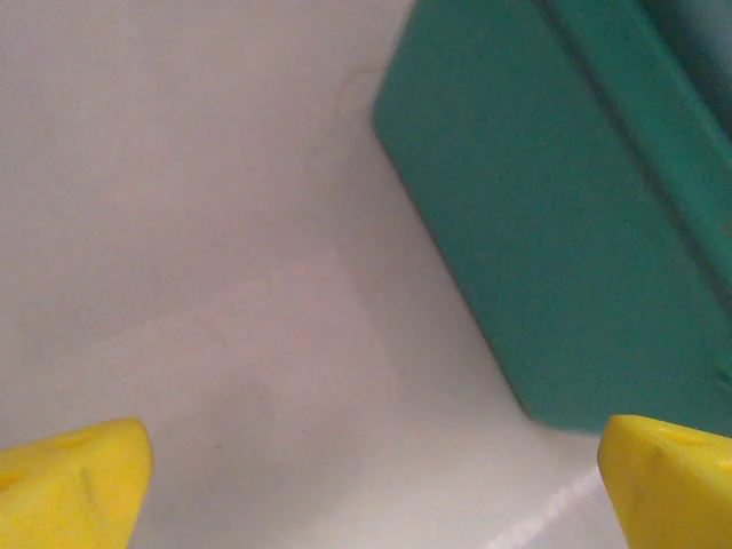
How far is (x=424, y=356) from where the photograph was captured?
8.76 inches

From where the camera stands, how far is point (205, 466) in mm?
184

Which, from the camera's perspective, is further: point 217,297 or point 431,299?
point 431,299

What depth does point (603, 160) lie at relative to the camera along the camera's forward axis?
13.2cm

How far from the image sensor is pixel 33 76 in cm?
20.9

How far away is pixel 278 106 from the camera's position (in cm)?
23.8

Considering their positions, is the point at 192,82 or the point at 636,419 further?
the point at 192,82

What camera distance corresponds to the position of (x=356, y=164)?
24.1 centimetres

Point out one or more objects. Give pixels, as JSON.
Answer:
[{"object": "case", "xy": [549, 230]}]

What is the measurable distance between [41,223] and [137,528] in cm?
13.3

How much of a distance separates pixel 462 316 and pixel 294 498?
117 millimetres

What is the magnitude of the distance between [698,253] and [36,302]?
0.773 feet

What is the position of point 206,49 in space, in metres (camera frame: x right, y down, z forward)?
(-0.085, -0.119, 0.236)

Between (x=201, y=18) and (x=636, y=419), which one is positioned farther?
(x=201, y=18)

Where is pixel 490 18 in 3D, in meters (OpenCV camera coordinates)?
(0.040, -0.083, 0.145)

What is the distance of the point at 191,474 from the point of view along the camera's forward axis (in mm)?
182

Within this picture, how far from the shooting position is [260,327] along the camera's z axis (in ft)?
0.67

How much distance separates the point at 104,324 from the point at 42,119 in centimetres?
10.1
